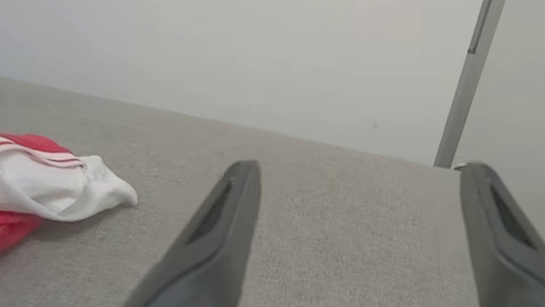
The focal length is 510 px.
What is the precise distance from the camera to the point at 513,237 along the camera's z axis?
0.083 m

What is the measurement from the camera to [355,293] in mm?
327

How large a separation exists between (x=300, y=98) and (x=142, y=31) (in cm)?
23.3

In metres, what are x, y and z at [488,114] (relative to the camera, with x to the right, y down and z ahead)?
(0.303, -0.052, 0.685)

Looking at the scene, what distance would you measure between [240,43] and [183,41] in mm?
78

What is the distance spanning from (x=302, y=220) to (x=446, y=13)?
387 mm

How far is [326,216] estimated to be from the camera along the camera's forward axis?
1.299 feet

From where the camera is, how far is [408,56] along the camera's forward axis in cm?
66.3

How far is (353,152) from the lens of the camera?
506 millimetres

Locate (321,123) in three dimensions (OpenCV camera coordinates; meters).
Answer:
(0.070, -0.043, 0.735)

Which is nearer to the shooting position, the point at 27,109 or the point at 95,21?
the point at 27,109

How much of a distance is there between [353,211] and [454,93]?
350 millimetres

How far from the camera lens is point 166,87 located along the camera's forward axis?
0.749 metres

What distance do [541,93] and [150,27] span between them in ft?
1.781

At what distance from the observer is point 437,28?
2.089 feet

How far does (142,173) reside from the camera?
1.355 ft

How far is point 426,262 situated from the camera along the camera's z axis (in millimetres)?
365

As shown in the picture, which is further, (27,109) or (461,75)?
(461,75)

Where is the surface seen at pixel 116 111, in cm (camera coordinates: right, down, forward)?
(-14.8, -4.1, 51.7)

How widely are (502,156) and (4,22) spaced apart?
0.726 metres
